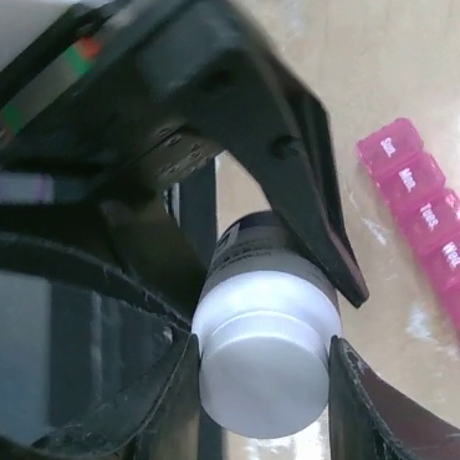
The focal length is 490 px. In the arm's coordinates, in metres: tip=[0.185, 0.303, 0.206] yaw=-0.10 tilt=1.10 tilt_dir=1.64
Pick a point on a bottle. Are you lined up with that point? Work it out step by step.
Bottle: at (265, 325)
Spot straight below the gripper: (359, 369)
Error right in the picture ~ 0.003 m
Error up in the picture ~ 0.005 m
Picture right, in the arm's axes = (cos(yaw), sin(yaw)) = (cos(-0.10), sin(-0.10)) = (0.995, -0.100)
Picture up, in the arm's axes = (-sin(yaw), cos(yaw)) = (0.100, 0.995)
Move = error right * picture right + error up * picture up = 0.003 * (0.995, -0.100) + 0.005 * (0.100, 0.995) = (0.003, 0.005) m
Target = tip + move = (0.185, 0.303) + (0.003, 0.005) = (0.188, 0.308) m
Length of the move = sqrt(0.003**2 + 0.005**2) = 0.006 m
Lined up (within 0.02 m)? 0.006 < 0.02, so yes
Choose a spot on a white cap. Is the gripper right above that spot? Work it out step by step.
White cap: at (265, 381)
Spot straight below the gripper: (359, 369)
Error right in the picture ~ 0.002 m
Error up in the picture ~ -0.010 m
Picture right, in the arm's axes = (cos(yaw), sin(yaw)) = (cos(-0.10), sin(-0.10)) = (0.995, -0.100)
Picture up, in the arm's axes = (-sin(yaw), cos(yaw)) = (0.100, 0.995)
Move = error right * picture right + error up * picture up = 0.002 * (0.995, -0.100) + (-0.010) * (0.100, 0.995) = (0.001, -0.010) m
Target = tip + move = (0.185, 0.303) + (0.001, -0.010) = (0.186, 0.293) m
Length of the move = sqrt(0.001**2 + (-0.010)**2) = 0.010 m
Lined up (within 0.02 m)? 0.010 < 0.02, so yes
